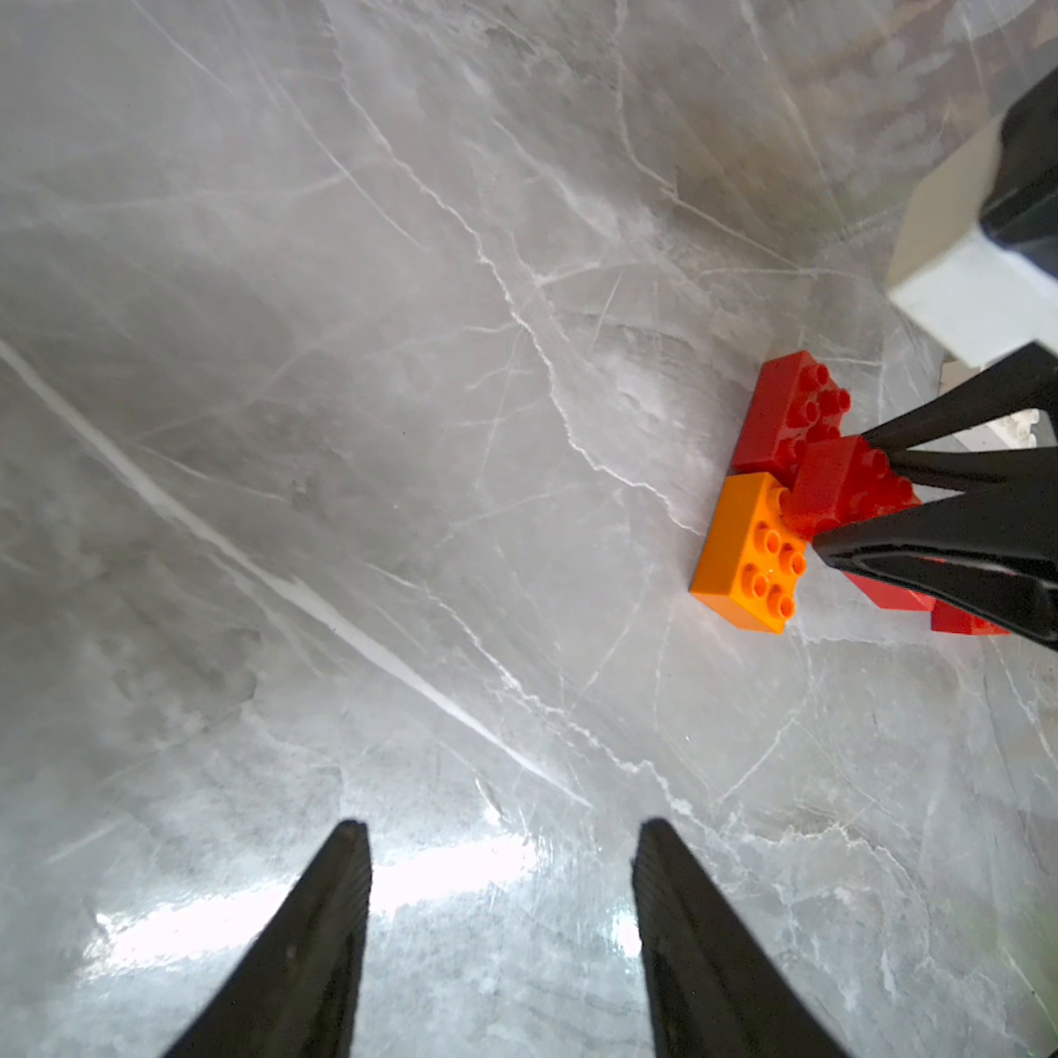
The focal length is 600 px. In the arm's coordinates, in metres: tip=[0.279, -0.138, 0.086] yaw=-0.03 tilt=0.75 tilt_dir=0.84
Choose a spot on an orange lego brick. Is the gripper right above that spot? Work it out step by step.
Orange lego brick: pixel (748, 575)
Spot straight below the gripper: (356, 745)
Gap right in the picture ≈ 0.133 m
Gap up in the picture ≈ 0.042 m
Picture right, in the arm's axes = (cos(yaw), sin(yaw)) = (cos(-0.03), sin(-0.03)) = (1.000, -0.030)
Picture up, in the arm's axes = (-sin(yaw), cos(yaw)) = (0.030, 1.000)
Move = gap right · picture right + gap up · picture up = 0.133 · (1.000, -0.030) + 0.042 · (0.030, 1.000) = (0.134, 0.038) m
New position = tip + move = (0.279, -0.138) + (0.134, 0.038) = (0.413, -0.100) m
Distance to move = √(0.134² + 0.038²) = 0.139 m
Lined up (within 0.02 m)? 0.139 ≥ 0.02, so no
